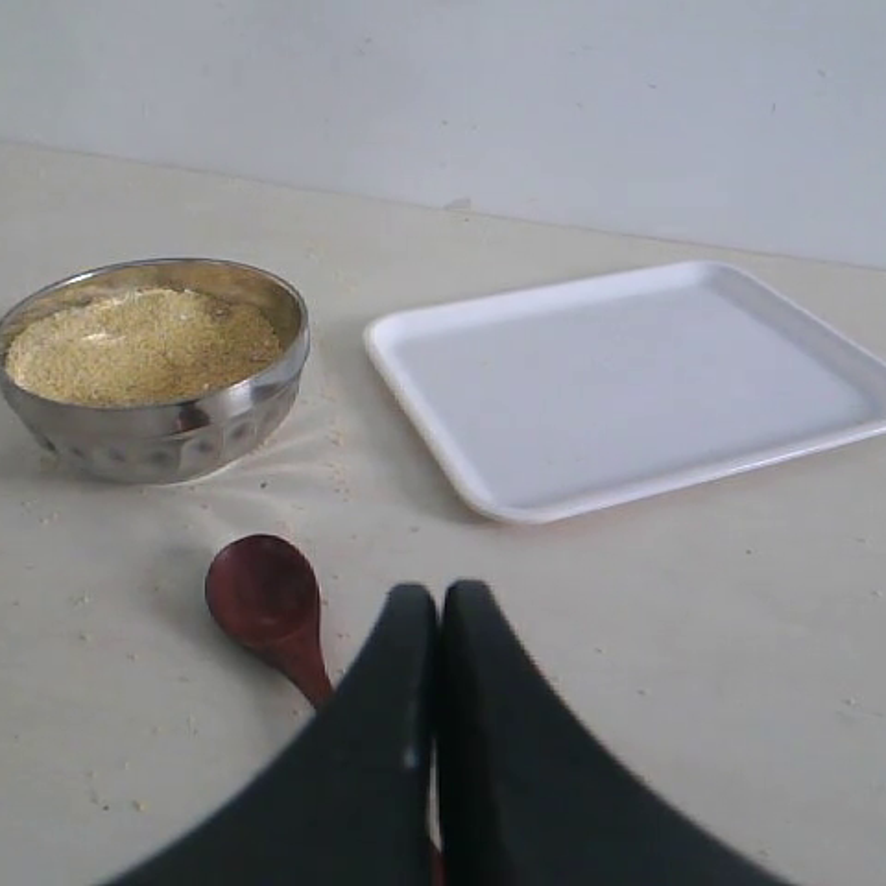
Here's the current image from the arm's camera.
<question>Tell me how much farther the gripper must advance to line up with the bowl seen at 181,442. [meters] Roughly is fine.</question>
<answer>Approx. 0.24 m.</answer>
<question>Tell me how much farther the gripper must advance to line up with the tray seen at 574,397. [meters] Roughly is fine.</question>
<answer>Approx. 0.35 m.</answer>
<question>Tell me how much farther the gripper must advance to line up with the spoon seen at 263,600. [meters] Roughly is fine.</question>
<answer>Approx. 0.21 m.</answer>
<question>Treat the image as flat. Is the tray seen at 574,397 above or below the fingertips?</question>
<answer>The tray seen at 574,397 appears above the fingertips in the image.</answer>
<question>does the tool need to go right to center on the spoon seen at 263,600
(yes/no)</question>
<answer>no</answer>
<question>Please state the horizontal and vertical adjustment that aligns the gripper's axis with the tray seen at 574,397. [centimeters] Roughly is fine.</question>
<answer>Go 7 cm right and 9 cm down.</answer>
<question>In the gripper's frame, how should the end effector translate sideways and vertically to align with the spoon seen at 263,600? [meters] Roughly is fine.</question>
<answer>You'd move 0.07 m left and 0.12 m down.</answer>
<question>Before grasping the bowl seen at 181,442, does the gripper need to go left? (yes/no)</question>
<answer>yes</answer>
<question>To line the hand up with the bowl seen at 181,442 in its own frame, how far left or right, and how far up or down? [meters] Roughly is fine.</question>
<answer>Go 0.11 m left and 0.07 m down.</answer>
